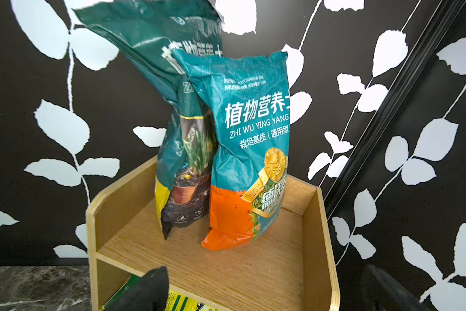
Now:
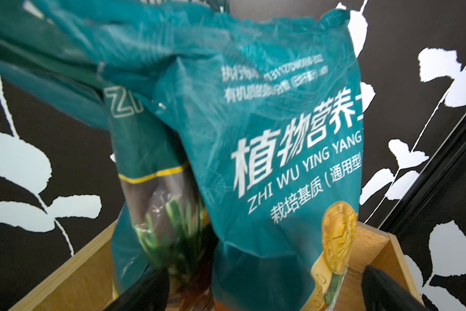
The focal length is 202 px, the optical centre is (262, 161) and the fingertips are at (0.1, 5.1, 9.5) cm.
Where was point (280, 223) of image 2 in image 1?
[243, 148]
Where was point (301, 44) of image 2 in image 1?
[254, 71]
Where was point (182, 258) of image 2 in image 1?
[199, 160]
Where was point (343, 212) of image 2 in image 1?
[277, 153]
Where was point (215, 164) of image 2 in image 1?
[220, 110]
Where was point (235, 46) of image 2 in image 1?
[227, 71]
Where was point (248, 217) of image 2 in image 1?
[230, 140]
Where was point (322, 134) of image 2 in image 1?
[266, 112]
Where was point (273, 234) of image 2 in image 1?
[240, 151]
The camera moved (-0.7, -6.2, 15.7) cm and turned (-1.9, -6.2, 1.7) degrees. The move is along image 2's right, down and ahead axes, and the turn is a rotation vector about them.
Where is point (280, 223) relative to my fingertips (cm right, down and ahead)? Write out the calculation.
In image 1: (243, 148)
Lens distortion: small
With the camera's turn undone = (243, 148) rotated by (1.9, 6.2, -1.7) degrees = (264, 142)
Parallax in y = 142 - 223 = -81 px
Pixels from centre = 142 - 161 = -19 px
Depth = (focal length · move down - pixels from centre · move ahead) / parallax = (202 · (-6.2) - (-19) · 15.7) / (-81) = (-1252.4 - (-298.3)) / (-81) = -954.1 / (-81) = 11.8 cm
Right of the camera ≈ 1.0 cm
Down from the camera ≈ 3.4 cm
From the fingertips = (right, down, depth) - fingertips = (1.0, 3.4, 11.8) - (0.1, 5.1, 9.5) = (0.9, -1.7, 2.3) cm
Between the fingers? no
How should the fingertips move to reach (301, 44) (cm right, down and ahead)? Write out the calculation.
In image 1: (254, 71)
Lens distortion: small
With the camera's turn undone = (254, 71) rotated by (1.9, 6.2, -1.7) degrees = (273, 63)
Parallax in x = 273 - 301 = -28 px
Pixels from centre = 273 - 262 = 11 px
Depth = (focal length · move right - pixels from centre · move ahead) / parallax = (202 · (-0.7) - 11 · 15.7) / (-28) = (-141.4 - 172.7) / (-28) = -314.1 / (-28) = 11.2 cm
Right of the camera ≈ 2.2 cm
Down from the camera ≈ -6.1 cm
From the fingertips = (right, down, depth) - fingertips = (2.2, -6.1, 11.2) - (0.1, 5.1, 9.5) = (2.1, -11.2, 1.7) cm
Between the fingers? no
